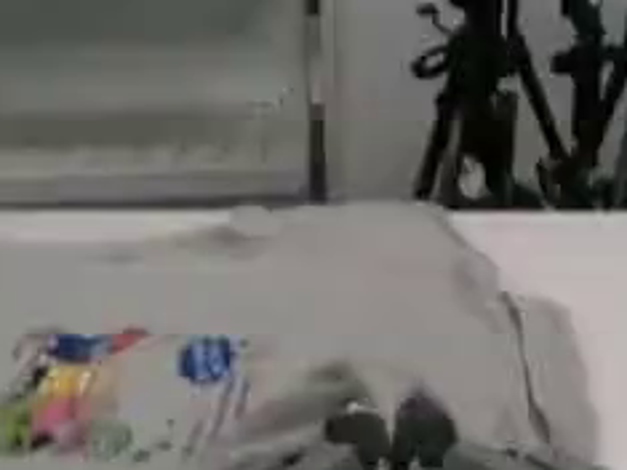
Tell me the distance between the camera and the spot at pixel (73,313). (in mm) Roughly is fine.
594
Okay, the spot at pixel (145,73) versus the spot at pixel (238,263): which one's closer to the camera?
spot at pixel (238,263)
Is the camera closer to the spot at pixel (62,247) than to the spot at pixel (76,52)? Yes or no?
yes
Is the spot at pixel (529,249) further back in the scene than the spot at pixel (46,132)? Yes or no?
no
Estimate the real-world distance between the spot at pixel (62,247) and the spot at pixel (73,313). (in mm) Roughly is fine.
137
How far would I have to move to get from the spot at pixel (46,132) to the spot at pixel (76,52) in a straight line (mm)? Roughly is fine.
172
